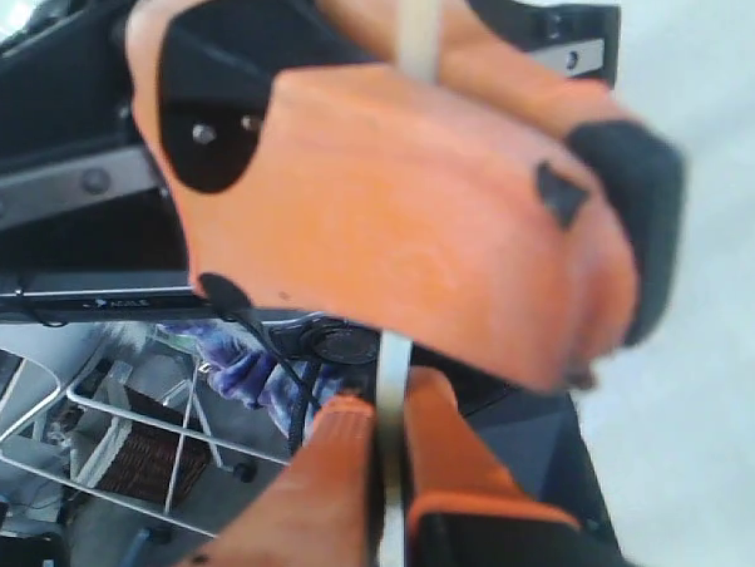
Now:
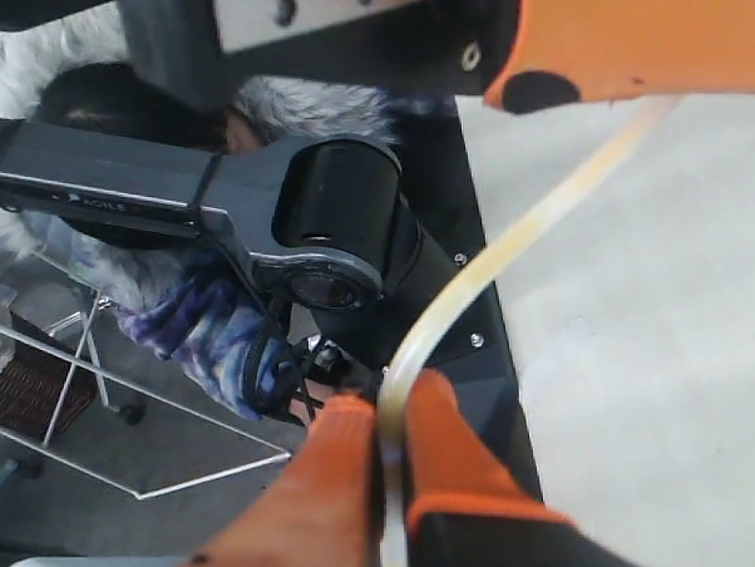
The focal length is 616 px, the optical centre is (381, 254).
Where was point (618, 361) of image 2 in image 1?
[683, 379]
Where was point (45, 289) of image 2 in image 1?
[154, 360]
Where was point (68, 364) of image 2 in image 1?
[179, 435]
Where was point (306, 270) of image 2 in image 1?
[324, 328]
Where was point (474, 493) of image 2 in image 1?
on the gripper
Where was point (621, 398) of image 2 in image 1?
[691, 421]
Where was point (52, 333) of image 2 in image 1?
[165, 401]
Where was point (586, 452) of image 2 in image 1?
[660, 487]
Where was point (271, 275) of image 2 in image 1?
[289, 339]
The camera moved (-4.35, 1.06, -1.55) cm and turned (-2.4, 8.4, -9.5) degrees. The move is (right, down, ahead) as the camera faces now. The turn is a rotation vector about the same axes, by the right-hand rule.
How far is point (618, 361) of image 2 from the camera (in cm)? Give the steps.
In image 1: (683, 379)
Lens distortion: small
Corrected for the turn = (683, 379) rotated by (2.4, -8.4, 9.5) degrees = (556, 384)
Shift in x = 556 - 618 = -62 px
Pixels from centre = 556 - 381 = 175 px
Depth = (focal length * move right - pixels from centre * move ahead) / shift = (616 * (-4.35) - 175 * (-1.55)) / (-62) = (-2679.6 - (-271.25)) / (-62) = -2408.35 / (-62) = 38.8 cm
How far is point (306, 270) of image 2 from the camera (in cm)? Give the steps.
In image 1: (324, 328)
Lens distortion: small
Corrected for the turn = (324, 328) rotated by (2.4, -8.4, 9.5) degrees = (222, 285)
Shift in x = 222 - 306 = -84 px
Pixels from centre = 222 - 381 = -159 px
Depth = (focal length * move right - pixels from centre * move ahead) / shift = (616 * (-4.35) - (-159) * (-1.55)) / (-84) = (-2679.6 - 246.45) / (-84) = -2926.05 / (-84) = 34.8 cm
